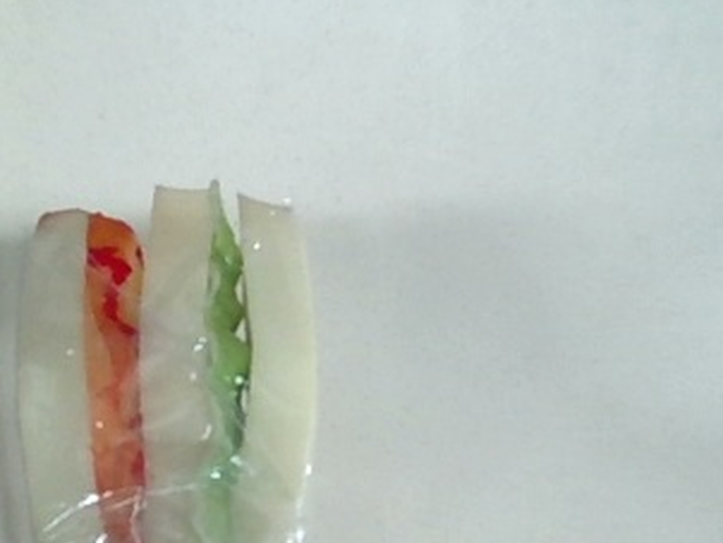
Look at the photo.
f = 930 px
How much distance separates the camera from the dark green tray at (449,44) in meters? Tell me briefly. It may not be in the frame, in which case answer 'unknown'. unknown
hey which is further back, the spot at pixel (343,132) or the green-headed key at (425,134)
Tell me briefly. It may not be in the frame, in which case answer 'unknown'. unknown
